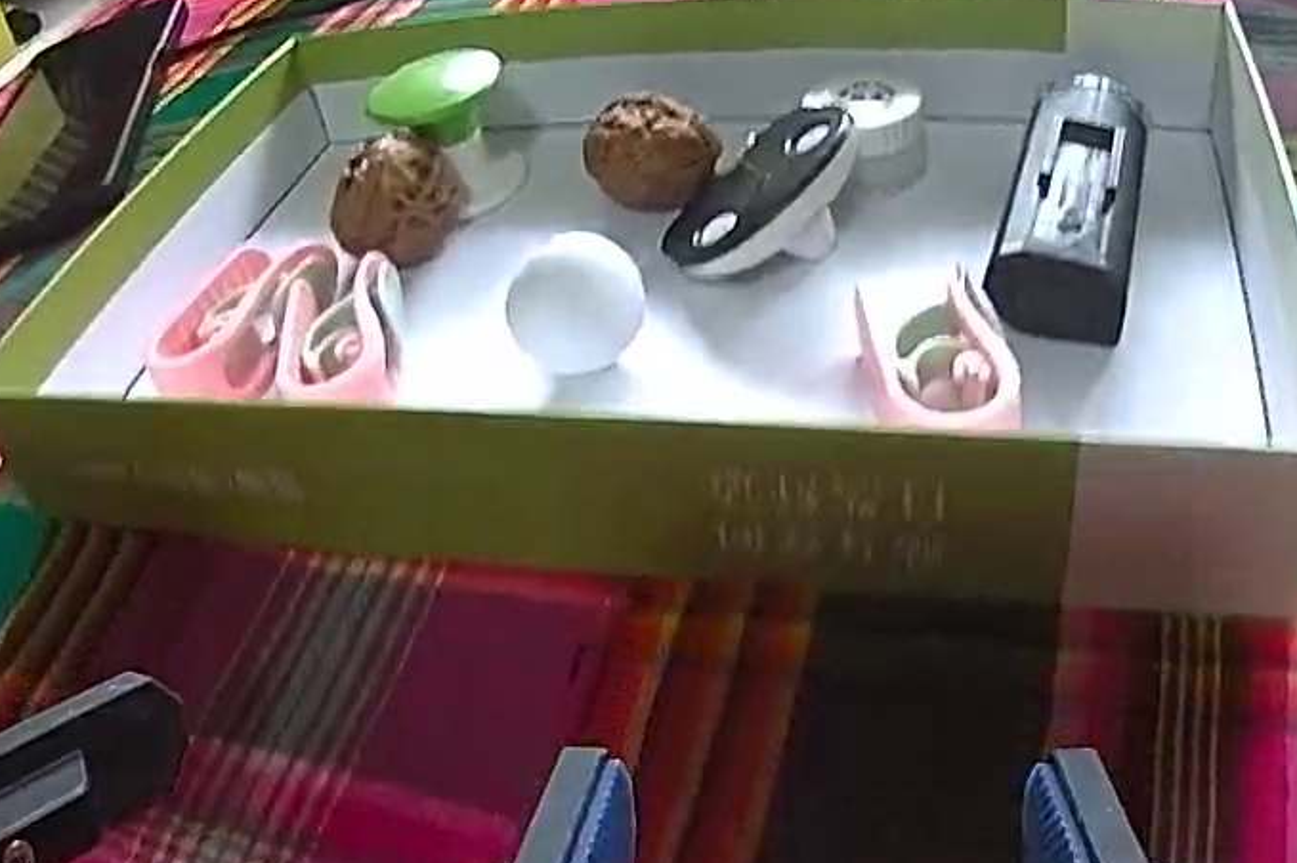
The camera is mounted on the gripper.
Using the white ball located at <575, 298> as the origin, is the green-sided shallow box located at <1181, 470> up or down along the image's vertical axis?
down

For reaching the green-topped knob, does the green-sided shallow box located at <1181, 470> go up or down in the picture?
up

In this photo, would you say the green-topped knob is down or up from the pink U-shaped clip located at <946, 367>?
up

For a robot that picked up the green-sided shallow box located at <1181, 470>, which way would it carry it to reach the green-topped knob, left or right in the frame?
left

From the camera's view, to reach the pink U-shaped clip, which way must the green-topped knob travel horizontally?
right

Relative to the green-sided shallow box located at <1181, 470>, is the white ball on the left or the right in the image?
left

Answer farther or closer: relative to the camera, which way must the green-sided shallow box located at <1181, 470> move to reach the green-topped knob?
farther

